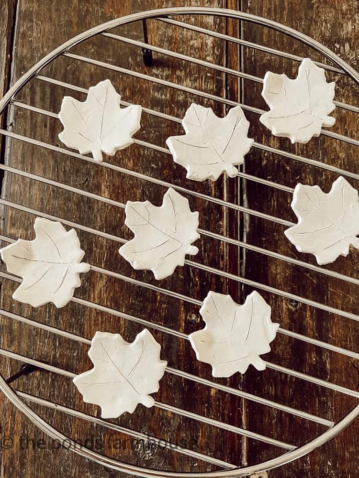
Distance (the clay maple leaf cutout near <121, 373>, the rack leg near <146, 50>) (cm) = 26.8
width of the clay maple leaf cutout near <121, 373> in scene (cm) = 5.7
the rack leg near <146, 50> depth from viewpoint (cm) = 56.8
